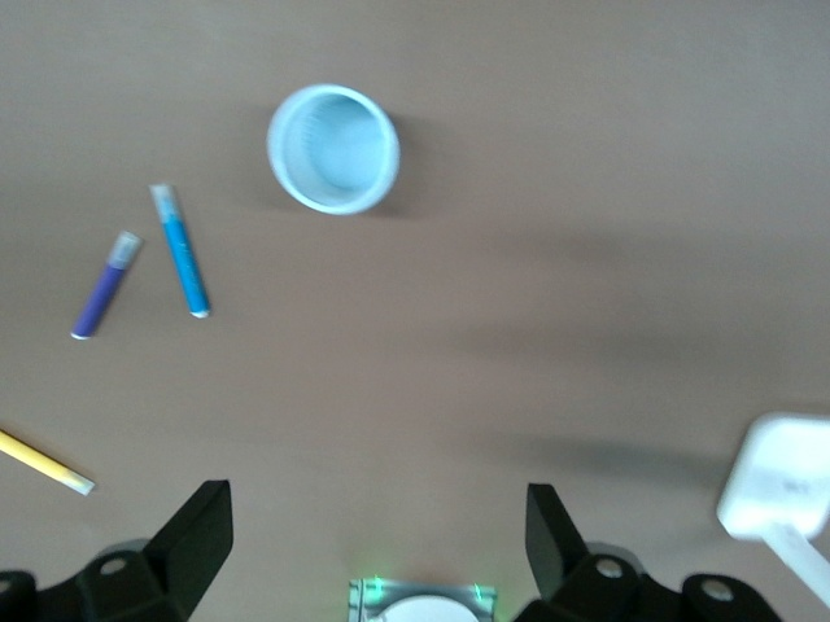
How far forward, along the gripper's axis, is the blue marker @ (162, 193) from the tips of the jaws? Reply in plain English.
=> Along where the gripper points, the separation between its tips and the blue marker @ (162, 193) is 327 mm.
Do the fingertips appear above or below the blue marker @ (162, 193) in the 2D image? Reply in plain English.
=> The fingertips appear below the blue marker @ (162, 193) in the 2D image.
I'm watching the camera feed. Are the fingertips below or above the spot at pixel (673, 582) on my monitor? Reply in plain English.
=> In the photo, the fingertips are above the spot at pixel (673, 582).
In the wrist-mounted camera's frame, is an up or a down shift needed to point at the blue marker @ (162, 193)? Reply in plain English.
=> For pointing at the blue marker @ (162, 193), the required shift in the wrist image is up.
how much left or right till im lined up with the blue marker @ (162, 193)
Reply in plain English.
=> Lining my fingers up with the blue marker @ (162, 193) takes a sideways move of 227 mm to the left.
